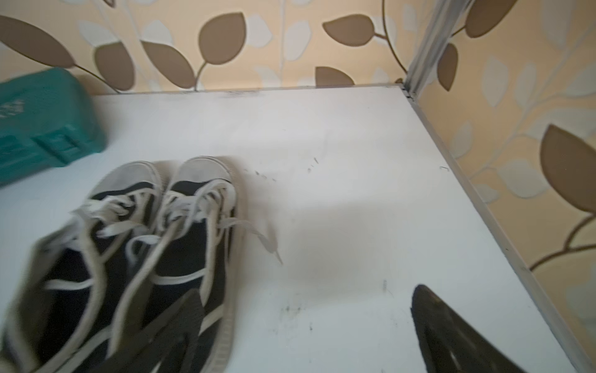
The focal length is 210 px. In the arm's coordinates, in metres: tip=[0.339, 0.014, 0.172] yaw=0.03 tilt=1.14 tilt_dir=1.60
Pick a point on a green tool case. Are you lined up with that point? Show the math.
Green tool case: at (56, 144)
Where the gripper would land if lowered straight down: (299, 336)
Error right in the image ≈ -0.360 m
Error up in the image ≈ 0.209 m
Image right, in the arm's axes = (cos(yaw), sin(yaw)) = (cos(0.03), sin(0.03)) = (1.000, 0.030)
Image up, in the arm's axes = (-sin(yaw), cos(yaw)) = (-0.030, 1.000)
Move = error right × image right + error up × image up = -0.360 × (1.000, 0.030) + 0.209 × (-0.030, 1.000) = (-0.366, 0.198) m
Goal = tip + move = (0.339, 0.014) + (-0.366, 0.198) = (-0.027, 0.212) m
Distance to move = √((-0.366)² + 0.198²) = 0.416 m
Lined up (within 0.02 m)? 0.416 ≥ 0.02, so no
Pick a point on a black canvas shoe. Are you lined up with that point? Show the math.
Black canvas shoe: at (88, 283)
Where the gripper would land if lowered straight down: (299, 336)
Error right in the image ≈ -0.191 m
Error up in the image ≈ 0.030 m
Image right, in the arm's axes = (cos(yaw), sin(yaw)) = (cos(0.03), sin(0.03)) = (1.000, 0.030)
Image up, in the arm's axes = (-sin(yaw), cos(yaw)) = (-0.030, 1.000)
Move = error right × image right + error up × image up = -0.191 × (1.000, 0.030) + 0.030 × (-0.030, 1.000) = (-0.192, 0.024) m
Goal = tip + move = (0.339, 0.014) + (-0.192, 0.024) = (0.147, 0.038) m
Distance to move = √((-0.192)² + 0.024²) = 0.193 m
Lined up (within 0.02 m)? 0.193 ≥ 0.02, so no
